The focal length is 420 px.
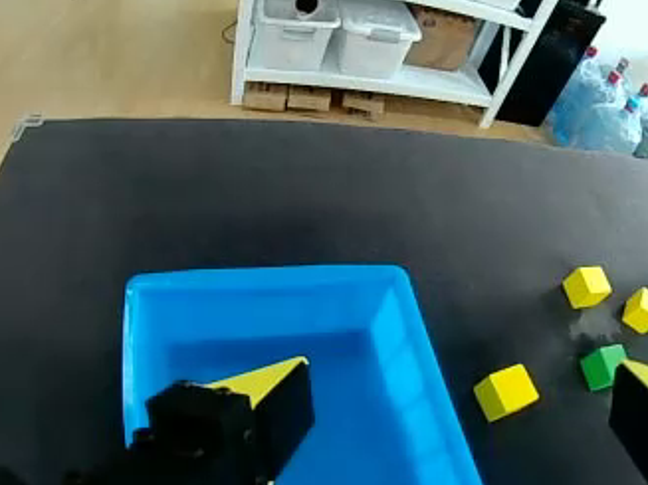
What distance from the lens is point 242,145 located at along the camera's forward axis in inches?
15.55

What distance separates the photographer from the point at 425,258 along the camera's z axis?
0.349 meters

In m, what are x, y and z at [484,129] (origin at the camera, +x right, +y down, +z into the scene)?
(0.714, -0.518, 1.744)

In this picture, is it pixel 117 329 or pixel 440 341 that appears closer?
pixel 117 329

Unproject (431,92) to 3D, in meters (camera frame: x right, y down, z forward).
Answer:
(0.416, -0.618, 1.589)

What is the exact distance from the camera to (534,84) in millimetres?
1621

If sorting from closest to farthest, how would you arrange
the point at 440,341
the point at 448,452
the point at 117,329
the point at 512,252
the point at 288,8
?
the point at 448,452
the point at 117,329
the point at 440,341
the point at 512,252
the point at 288,8

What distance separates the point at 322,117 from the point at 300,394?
1592 mm

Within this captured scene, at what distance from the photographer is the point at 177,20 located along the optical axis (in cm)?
190.3

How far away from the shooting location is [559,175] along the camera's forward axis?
456 mm

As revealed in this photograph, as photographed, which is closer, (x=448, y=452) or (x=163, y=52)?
(x=448, y=452)

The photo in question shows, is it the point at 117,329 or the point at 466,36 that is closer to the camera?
the point at 117,329

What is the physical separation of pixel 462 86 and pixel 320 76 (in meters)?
0.631

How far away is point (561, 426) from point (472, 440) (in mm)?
79

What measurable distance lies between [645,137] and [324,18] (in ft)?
4.870

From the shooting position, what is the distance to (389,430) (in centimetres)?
25.5

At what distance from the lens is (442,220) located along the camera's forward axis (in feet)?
1.240

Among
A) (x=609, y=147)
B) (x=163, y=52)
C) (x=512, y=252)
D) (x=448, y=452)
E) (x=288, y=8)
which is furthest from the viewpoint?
(x=163, y=52)

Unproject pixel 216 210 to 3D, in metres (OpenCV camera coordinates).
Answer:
(-0.092, -0.025, 0.346)

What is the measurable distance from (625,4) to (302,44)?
1.880 meters

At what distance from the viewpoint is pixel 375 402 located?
26.6 centimetres

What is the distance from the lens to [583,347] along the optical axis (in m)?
0.309

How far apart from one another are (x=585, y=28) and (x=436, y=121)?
2.636ft
